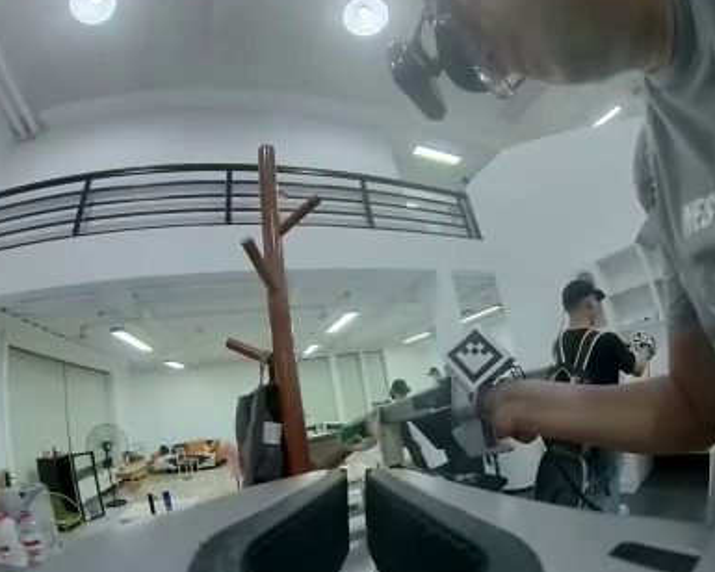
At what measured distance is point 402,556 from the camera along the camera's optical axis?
0.066 m

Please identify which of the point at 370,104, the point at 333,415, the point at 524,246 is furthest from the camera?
the point at 333,415

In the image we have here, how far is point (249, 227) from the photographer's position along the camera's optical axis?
95.85 inches

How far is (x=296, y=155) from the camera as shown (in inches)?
125.92

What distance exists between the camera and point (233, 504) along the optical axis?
65 millimetres

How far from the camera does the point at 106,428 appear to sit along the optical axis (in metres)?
3.345

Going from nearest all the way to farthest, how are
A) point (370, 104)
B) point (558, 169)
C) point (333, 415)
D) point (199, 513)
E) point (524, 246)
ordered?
point (199, 513) → point (558, 169) → point (524, 246) → point (370, 104) → point (333, 415)

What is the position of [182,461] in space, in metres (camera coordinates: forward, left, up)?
(4.570, 3.706, -3.537)

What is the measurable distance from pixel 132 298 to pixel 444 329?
3.364 metres

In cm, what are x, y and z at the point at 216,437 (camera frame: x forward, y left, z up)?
(492.5, 298.1, -306.8)

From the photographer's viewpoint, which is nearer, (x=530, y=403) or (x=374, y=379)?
(x=530, y=403)

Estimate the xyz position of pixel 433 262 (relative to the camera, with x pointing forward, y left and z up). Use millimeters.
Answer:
(2999, -819, 262)

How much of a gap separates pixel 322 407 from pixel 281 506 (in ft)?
18.694

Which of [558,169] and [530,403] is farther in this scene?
[558,169]

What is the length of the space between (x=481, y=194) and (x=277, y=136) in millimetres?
2636

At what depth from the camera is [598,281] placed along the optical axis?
204.9 centimetres

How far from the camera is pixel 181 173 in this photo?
100.90 inches

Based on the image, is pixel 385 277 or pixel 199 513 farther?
pixel 385 277

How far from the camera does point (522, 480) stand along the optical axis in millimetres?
1482

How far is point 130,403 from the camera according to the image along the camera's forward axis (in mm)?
4521

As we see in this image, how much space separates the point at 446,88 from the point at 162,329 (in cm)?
521.9

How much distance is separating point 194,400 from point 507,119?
7.772 meters

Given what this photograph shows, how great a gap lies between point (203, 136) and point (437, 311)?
10.698 ft
